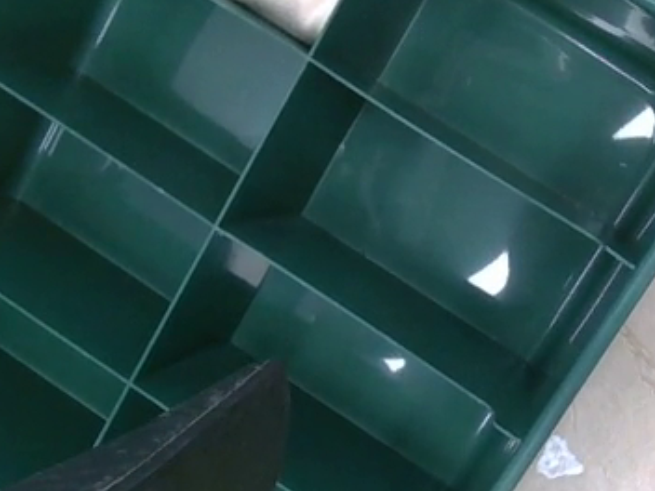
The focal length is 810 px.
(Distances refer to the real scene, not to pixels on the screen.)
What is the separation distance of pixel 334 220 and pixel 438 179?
0.044 m

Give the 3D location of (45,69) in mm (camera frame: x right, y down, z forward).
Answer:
(-100, -65, 326)

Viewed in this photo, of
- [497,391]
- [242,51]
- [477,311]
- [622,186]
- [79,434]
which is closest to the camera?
[497,391]

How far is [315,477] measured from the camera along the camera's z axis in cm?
27.7

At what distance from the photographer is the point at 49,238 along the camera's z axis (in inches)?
13.57

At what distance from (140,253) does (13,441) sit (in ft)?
0.268

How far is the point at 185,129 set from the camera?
33.6 cm

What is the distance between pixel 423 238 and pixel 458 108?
51 millimetres

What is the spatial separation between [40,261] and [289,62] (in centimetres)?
11.6

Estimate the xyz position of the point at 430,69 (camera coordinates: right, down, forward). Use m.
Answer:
(0.039, -0.065, 0.298)

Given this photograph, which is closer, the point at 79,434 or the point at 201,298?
the point at 201,298

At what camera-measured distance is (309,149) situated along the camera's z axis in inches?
11.37

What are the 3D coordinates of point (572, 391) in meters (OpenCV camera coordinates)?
(0.066, 0.040, 0.210)

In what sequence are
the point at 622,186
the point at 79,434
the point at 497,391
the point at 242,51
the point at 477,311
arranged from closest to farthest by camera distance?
the point at 497,391 < the point at 622,186 < the point at 477,311 < the point at 242,51 < the point at 79,434

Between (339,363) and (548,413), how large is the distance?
0.400 ft

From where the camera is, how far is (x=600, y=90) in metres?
0.276

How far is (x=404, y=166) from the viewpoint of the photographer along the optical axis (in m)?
0.305

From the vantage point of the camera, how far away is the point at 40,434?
33.5 centimetres

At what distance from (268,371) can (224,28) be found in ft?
0.693

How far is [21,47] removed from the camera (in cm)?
31.9

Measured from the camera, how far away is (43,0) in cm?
31.6

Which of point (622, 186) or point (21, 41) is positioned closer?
point (622, 186)

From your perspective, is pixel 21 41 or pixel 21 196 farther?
pixel 21 196
